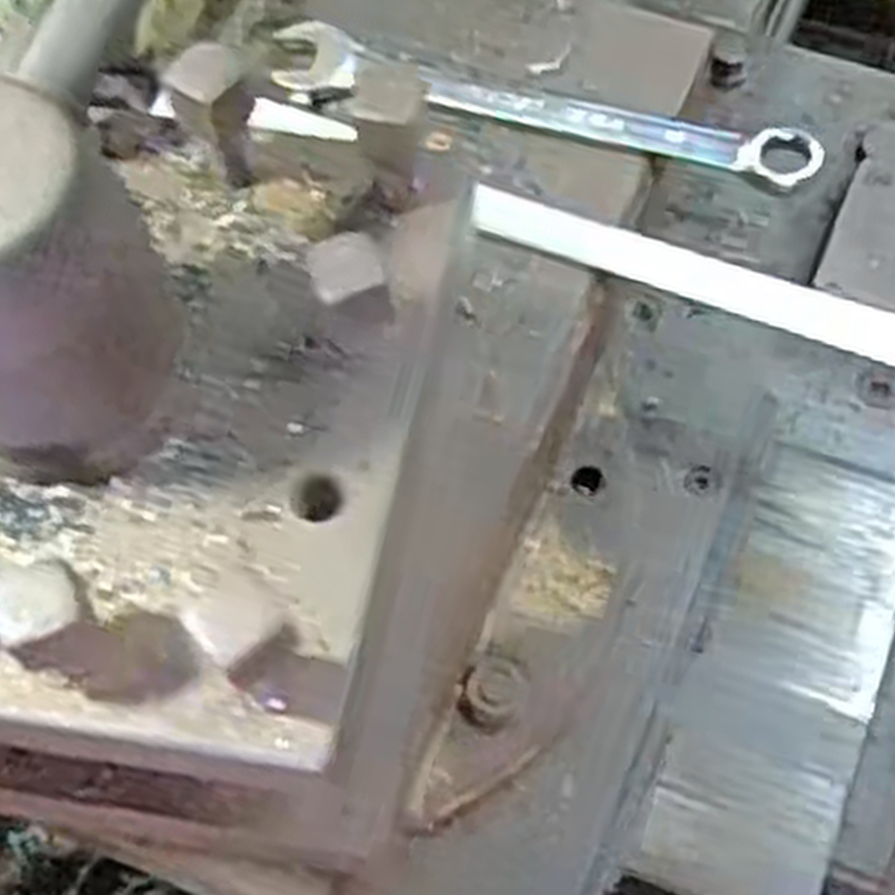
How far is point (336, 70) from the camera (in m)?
0.449
